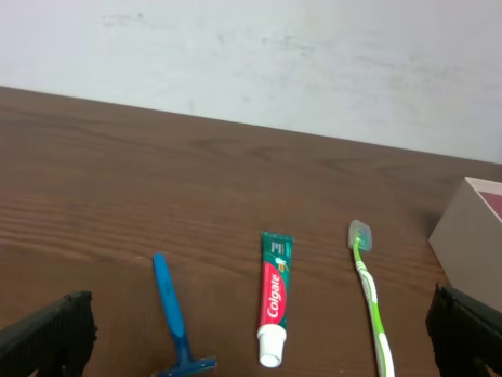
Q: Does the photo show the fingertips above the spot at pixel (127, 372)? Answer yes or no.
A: yes
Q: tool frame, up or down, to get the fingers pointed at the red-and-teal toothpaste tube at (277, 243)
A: down
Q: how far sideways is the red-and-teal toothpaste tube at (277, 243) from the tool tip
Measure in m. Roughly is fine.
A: right 0.02 m
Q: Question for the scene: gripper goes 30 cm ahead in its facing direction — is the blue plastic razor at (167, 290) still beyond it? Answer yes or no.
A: no
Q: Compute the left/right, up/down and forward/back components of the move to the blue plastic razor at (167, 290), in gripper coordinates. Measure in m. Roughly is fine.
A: left 0.07 m, down 0.13 m and forward 0.14 m
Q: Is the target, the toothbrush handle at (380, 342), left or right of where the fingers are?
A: right
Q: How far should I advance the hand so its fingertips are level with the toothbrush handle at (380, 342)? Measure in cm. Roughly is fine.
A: around 12 cm
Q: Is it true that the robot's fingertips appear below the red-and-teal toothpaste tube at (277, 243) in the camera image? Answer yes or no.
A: yes
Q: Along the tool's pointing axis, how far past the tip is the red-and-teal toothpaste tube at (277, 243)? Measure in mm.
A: around 219 mm
